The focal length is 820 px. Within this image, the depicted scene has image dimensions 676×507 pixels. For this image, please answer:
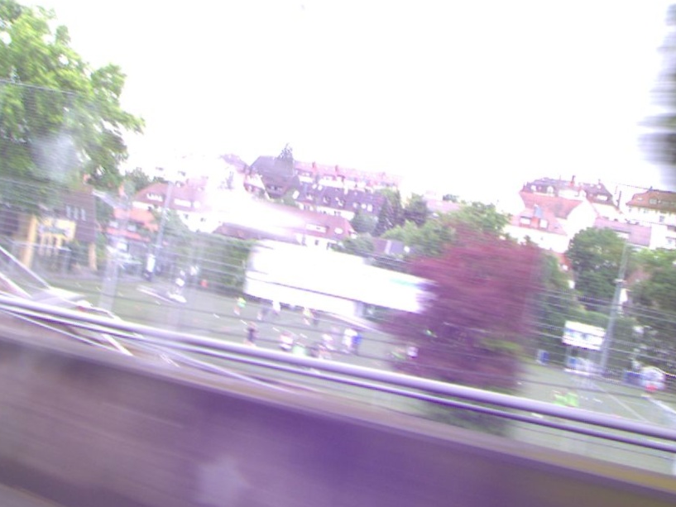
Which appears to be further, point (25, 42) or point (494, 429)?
point (25, 42)

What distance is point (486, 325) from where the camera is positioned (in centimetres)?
2028

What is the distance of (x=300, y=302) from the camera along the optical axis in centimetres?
2452

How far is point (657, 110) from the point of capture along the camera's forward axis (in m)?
2.94

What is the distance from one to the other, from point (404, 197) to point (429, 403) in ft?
19.3

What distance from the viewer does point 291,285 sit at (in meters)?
24.5

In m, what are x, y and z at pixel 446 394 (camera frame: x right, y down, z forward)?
(2.83, 3.56, 21.22)

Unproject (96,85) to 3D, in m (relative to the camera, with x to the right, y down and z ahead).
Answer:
(-19.03, -12.68, 64.53)

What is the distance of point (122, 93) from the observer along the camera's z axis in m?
63.7

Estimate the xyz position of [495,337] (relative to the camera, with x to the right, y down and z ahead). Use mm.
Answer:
(3934, 2038, 20380)

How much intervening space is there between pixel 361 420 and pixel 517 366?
4.73 metres

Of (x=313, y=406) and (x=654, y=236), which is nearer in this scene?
(x=654, y=236)

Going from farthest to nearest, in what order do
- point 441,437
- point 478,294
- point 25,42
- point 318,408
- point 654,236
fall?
point 25,42 → point 318,408 → point 441,437 → point 478,294 → point 654,236

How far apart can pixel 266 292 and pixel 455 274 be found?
20.7 feet

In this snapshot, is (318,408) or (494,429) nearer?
(494,429)

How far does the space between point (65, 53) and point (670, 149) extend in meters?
59.0

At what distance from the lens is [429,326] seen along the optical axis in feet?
70.1

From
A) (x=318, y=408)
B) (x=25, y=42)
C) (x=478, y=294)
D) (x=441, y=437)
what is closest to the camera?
(x=478, y=294)

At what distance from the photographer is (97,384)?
22411 millimetres

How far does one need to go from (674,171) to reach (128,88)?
6543cm

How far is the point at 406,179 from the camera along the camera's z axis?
24.1 meters

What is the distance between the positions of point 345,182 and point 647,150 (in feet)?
69.8

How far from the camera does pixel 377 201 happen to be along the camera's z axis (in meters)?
24.1
